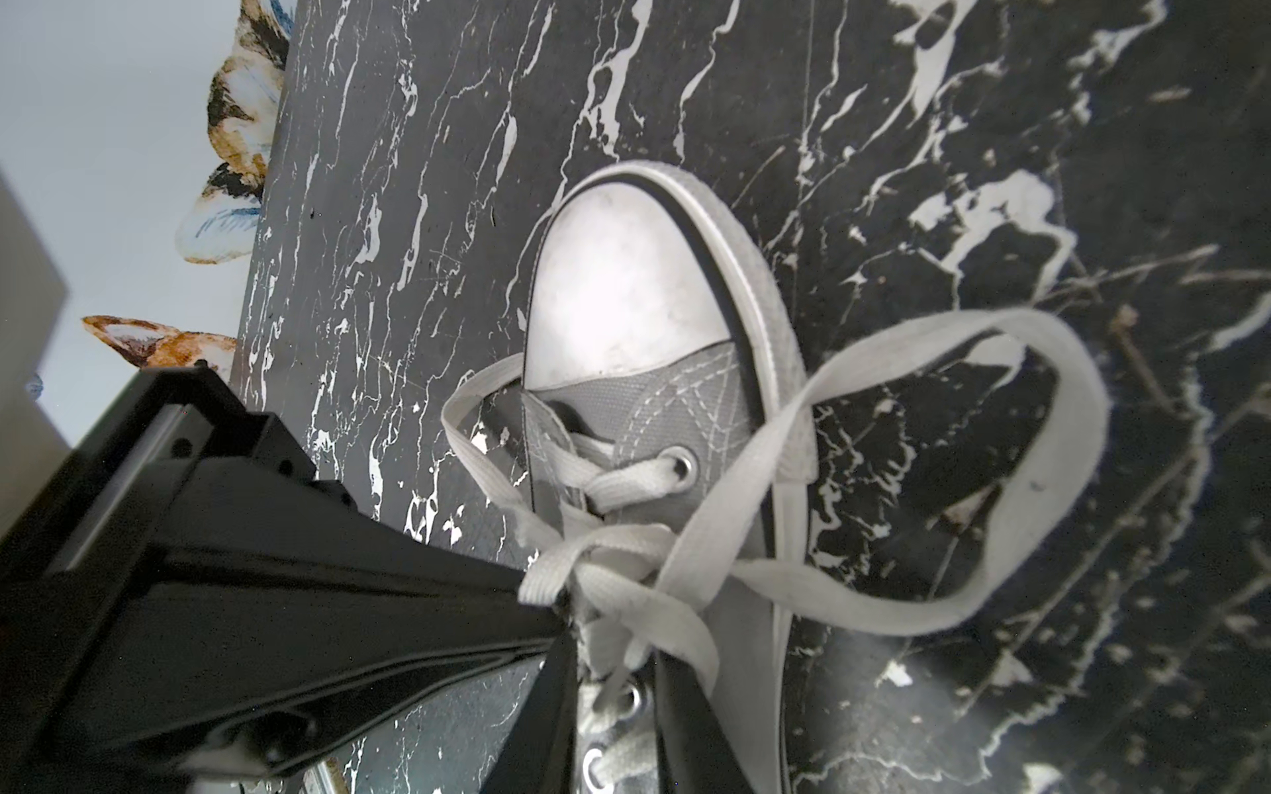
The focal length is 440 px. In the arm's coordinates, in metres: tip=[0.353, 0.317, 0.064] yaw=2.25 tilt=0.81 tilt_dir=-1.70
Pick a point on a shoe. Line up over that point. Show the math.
Shoe: at (668, 392)
Going straight down, the gripper lands at: (640, 659)
Offset right in the image ≈ 0.004 m
Offset up in the image ≈ 0.054 m
Image right, in the arm's axes = (cos(yaw), sin(yaw)) = (cos(2.25), sin(2.25)) = (-0.628, 0.778)
Image up, in the arm's axes = (-sin(yaw), cos(yaw)) = (-0.778, -0.628)
Move = offset right × image right + offset up × image up = 0.004 × (-0.628, 0.778) + 0.054 × (-0.778, -0.628) = (-0.045, -0.031) m
Target = tip + move = (0.353, 0.317) + (-0.045, -0.031) = (0.308, 0.286) m
Distance to move = √((-0.045)² + (-0.031)²) = 0.055 m
Lined up to begin with (within 0.02 m)? 0.055 ≥ 0.02, so no
